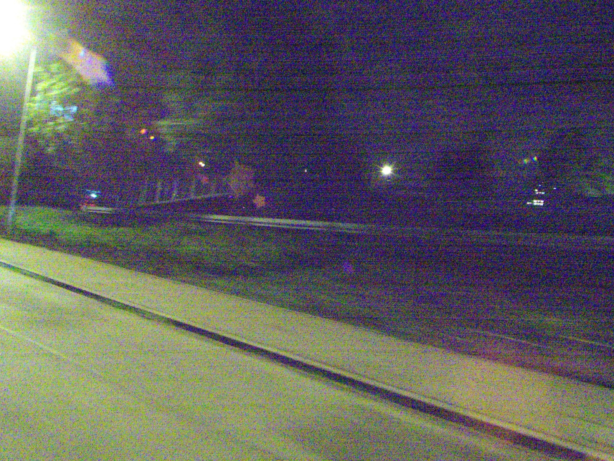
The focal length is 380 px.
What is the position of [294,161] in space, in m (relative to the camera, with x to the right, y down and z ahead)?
(-0.38, -1.89, 10.81)

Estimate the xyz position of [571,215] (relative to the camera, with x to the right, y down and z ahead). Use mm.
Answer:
(11314, -602, 16963)

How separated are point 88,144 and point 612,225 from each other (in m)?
20.7

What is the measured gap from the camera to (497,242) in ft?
32.3

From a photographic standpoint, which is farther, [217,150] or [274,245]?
[217,150]

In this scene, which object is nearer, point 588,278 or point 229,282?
point 588,278

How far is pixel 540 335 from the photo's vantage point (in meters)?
6.10

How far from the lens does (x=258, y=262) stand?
10247mm

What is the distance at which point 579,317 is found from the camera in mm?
6448

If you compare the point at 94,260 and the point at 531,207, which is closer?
the point at 94,260

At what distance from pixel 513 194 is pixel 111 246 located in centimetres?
1804

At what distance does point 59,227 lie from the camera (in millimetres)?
14918

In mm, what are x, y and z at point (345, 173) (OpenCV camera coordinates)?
(2442, -3526, 24610)

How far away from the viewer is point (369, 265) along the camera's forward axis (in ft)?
32.5

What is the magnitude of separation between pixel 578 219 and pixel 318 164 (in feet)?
46.1

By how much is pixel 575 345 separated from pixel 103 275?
9.50 metres

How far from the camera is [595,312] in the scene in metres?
6.55

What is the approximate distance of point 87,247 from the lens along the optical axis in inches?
513

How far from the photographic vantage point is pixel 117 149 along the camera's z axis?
15958 millimetres

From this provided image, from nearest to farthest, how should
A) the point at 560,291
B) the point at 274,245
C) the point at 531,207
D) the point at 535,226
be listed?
1. the point at 560,291
2. the point at 274,245
3. the point at 535,226
4. the point at 531,207

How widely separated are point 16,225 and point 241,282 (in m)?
14.3

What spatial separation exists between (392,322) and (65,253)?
11.0 meters

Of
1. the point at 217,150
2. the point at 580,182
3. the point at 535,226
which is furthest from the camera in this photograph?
the point at 580,182
